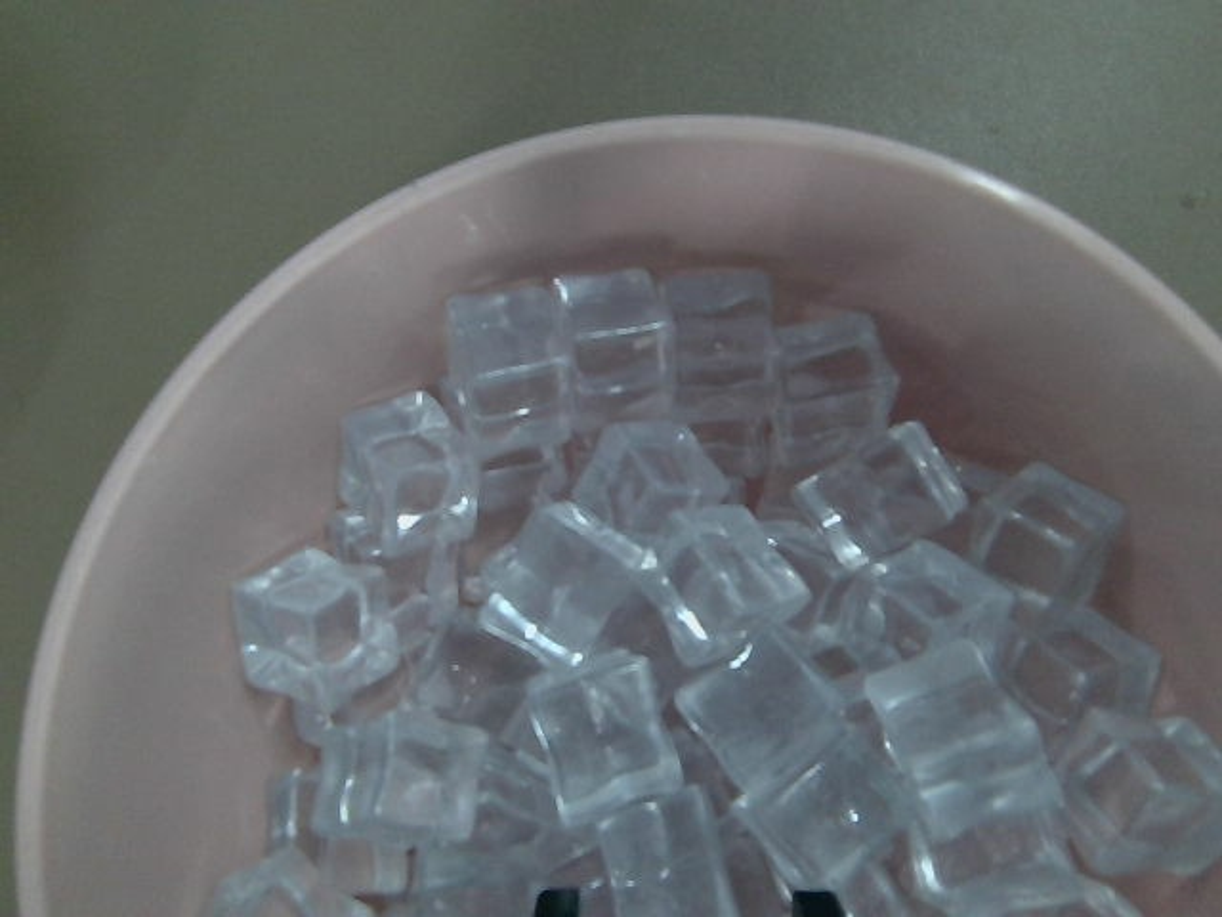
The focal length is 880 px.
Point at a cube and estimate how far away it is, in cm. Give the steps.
Location: (596, 717)
Opposite edges: (581, 665), (625, 804)
Size in the image = sqrt((625 - 581)**2 + (804 - 665)**2) = 146 px
Actual size ~ 2.6 cm
Distance from the camera = focal length * actual size / size in the image = 880 * 2.6 / 146 = 15.7 cm
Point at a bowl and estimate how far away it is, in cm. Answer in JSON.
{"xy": [1033, 342], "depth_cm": 15.1}
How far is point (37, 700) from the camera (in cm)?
12.6
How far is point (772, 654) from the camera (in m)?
0.16
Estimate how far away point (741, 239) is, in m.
0.16
